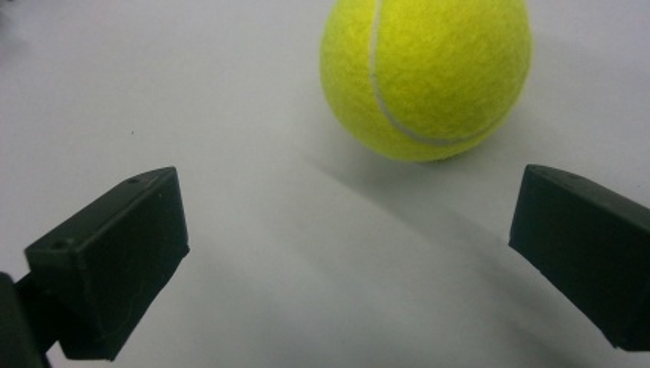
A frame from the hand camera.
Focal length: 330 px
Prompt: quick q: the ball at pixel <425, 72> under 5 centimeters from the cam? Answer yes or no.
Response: no

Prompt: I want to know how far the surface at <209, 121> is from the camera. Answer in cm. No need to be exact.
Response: 17 centimeters

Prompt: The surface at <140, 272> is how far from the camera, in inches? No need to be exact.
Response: 3 inches

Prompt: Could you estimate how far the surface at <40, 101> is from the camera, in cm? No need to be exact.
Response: 22 centimeters

